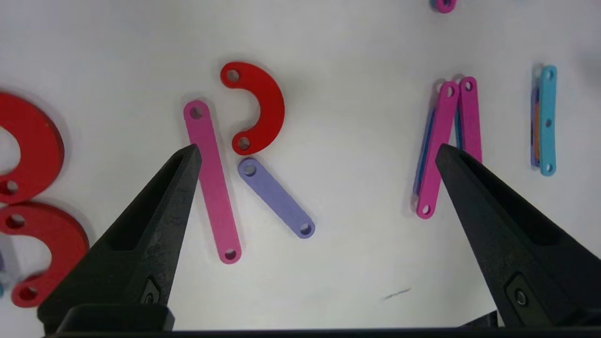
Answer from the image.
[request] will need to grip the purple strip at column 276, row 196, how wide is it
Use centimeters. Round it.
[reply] 2
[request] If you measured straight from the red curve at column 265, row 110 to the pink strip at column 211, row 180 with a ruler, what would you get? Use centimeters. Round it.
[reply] 7
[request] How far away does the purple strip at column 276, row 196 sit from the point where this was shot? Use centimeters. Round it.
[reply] 25
